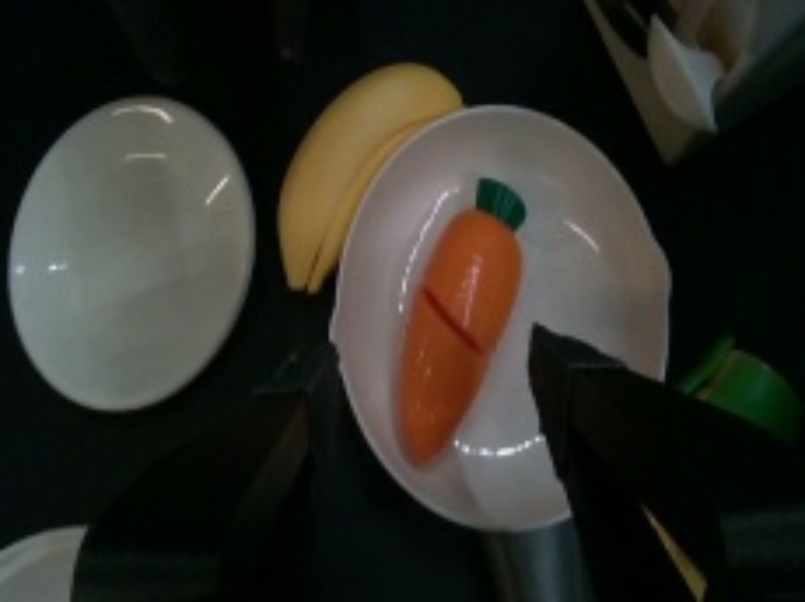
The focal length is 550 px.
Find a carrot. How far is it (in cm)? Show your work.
Position in the image: (467, 313)
Endpoints: (408, 319), (493, 353)
Size in the image = sqrt((493 - 408)^2 + (353 - 319)^2) = 92 px
True size: about 3.2 cm
Distance from the camera = focal length * true size / size in the image = 550 * 3.2 / 92 = 19.1 cm
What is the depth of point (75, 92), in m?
0.255
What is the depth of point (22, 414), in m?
0.222
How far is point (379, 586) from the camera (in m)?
0.201
